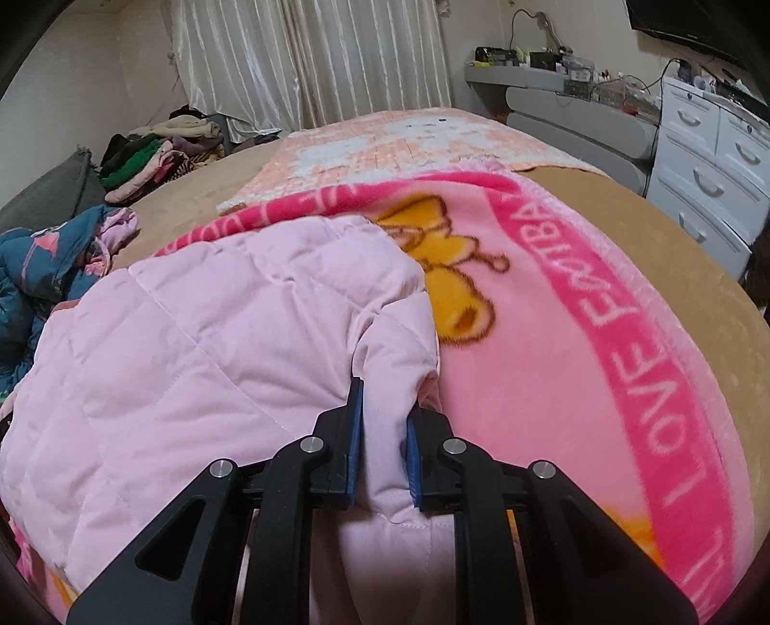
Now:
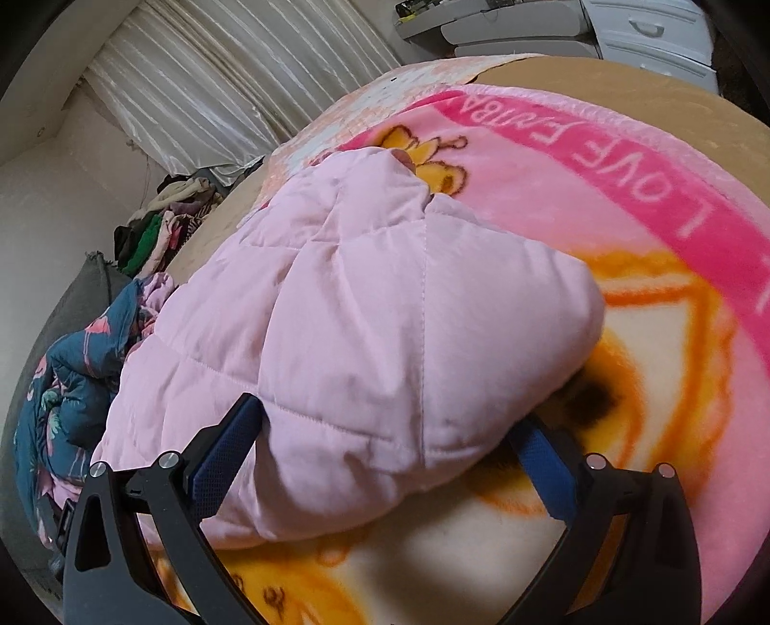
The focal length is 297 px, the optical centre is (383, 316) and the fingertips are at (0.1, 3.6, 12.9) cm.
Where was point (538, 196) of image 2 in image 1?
[562, 403]
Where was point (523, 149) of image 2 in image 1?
[567, 317]
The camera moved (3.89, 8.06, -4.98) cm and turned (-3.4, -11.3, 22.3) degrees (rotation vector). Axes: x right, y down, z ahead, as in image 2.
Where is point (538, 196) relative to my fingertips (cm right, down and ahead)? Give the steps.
In image 1: (562, 403)
Lens distortion: too large to triangulate
Estimated depth ≈ 18.0 cm
Right of the camera ≈ 11.2 cm
Down from the camera ≈ -8.6 cm
Offset = (right, down, depth) - fingertips = (11.2, -8.6, 18.0) - (0.1, 3.6, 12.9) = (11.1, -12.2, 5.1) cm
Between the fingers? no
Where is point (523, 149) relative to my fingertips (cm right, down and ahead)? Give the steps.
In image 1: (567, 317)
Lens distortion: large, but it mostly cancels out here
Corrected for the turn = (567, 317) rotated by (3.4, 11.3, -22.3) degrees = (641, 204)
Shift in x = 641 - 523 = 118 px
Pixels from centre = 641 - 383 = 258 px
Depth = (focal length × move right - pixels from centre × move ahead) / shift = (297 × 3.89 - 258 × (-4.98)) / 118 = (1155.33 - (-1284.84)) / 118 = 2440.17 / 118 = 20.7 cm
Right of the camera ≈ 12.3 cm
Down from the camera ≈ -14.5 cm
Offset = (right, down, depth) - fingertips = (12.3, -14.5, 20.7) - (0.1, 3.6, 12.9) = (12.2, -18.1, 7.8) cm
Between the fingers? no
